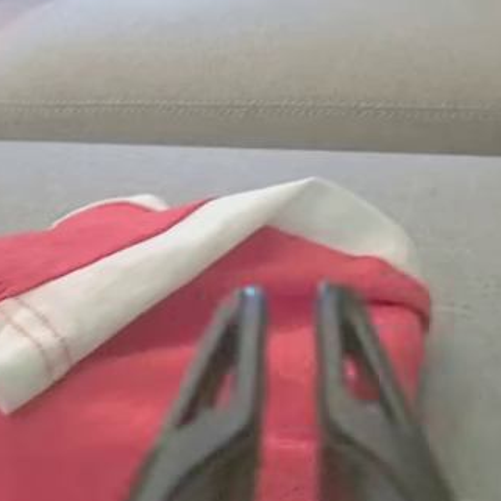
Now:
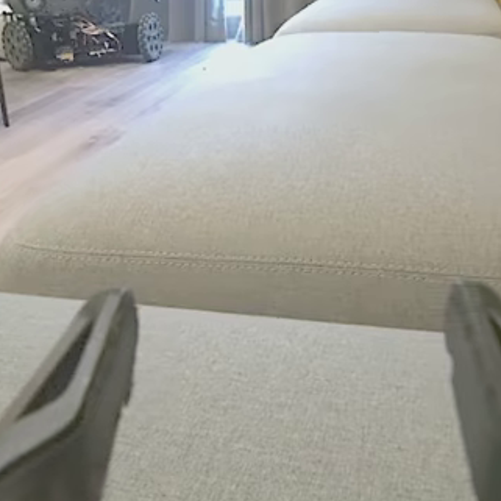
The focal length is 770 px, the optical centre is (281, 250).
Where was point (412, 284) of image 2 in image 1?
[367, 120]
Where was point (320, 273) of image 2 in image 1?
[274, 114]
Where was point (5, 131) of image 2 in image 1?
out of view
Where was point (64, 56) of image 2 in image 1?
out of view
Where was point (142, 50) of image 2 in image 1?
out of view
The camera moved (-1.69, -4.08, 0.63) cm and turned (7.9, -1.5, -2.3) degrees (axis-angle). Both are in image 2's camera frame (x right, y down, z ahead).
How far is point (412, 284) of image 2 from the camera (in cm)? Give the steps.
In image 1: (367, 120)
Lens distortion: small
With the camera's turn undone = (367, 120) rotated by (-7.9, 1.5, 2.3) degrees = (389, 231)
Shift in y = 231 − 284 = -53 px
Pixels from centre = 231 − 250 = -19 px
Depth = (focal length × move down − pixels from centre × move ahead) ÷ shift = (770 × (-4.08) − (-19) × 0.63) ÷ (-53) = (-3141.6 − (-11.97)) ÷ (-53) = -3129.63 ÷ (-53) = 59.0 cm
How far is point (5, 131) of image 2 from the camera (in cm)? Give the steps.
In image 1: out of view, so can't triangulate
Depth ≈ 231.2 cm
